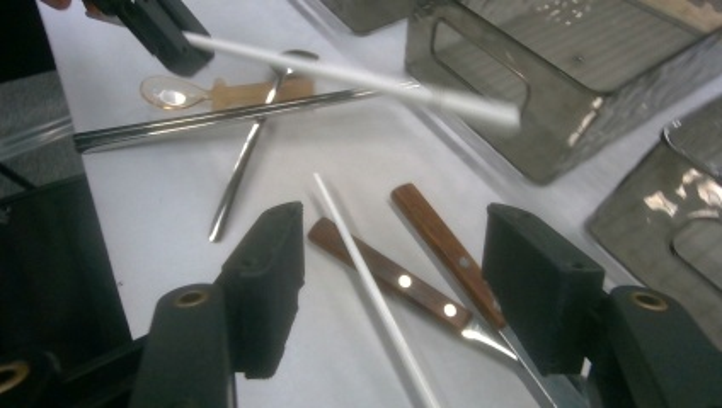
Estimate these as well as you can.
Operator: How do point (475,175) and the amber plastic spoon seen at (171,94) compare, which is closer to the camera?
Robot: Point (475,175) is nearer the lens.
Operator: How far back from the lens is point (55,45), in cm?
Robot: 32.6 cm, roughly.
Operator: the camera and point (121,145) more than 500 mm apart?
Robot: No.
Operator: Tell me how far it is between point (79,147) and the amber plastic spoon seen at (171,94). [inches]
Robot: ~2.9 in
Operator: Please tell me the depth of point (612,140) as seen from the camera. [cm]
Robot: It's 25.0 cm away.
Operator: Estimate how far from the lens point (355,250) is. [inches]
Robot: Depth: 7.9 in.
